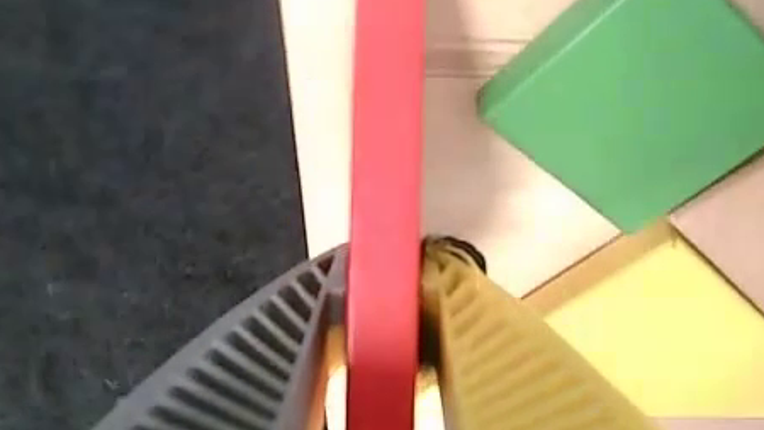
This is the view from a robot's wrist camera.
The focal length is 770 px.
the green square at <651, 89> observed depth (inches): 4.2
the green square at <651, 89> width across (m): 0.034
